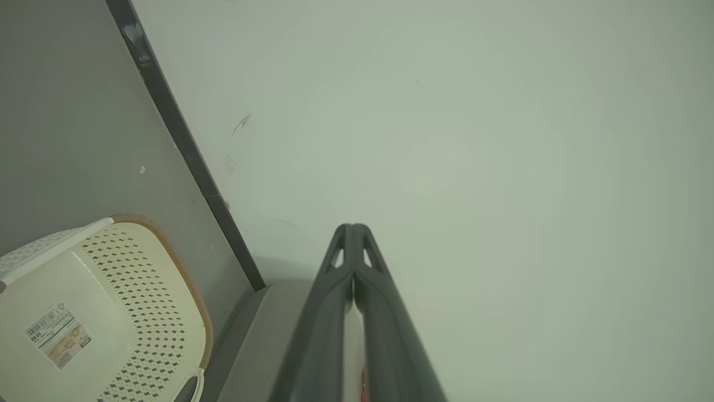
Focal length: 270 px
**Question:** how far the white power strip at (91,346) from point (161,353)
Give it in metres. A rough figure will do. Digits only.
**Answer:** not found

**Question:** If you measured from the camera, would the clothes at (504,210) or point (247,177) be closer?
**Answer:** can't see any clothes

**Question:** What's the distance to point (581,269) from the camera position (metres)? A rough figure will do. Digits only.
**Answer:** 0.63

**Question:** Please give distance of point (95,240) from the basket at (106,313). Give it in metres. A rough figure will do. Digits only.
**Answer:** 0.13

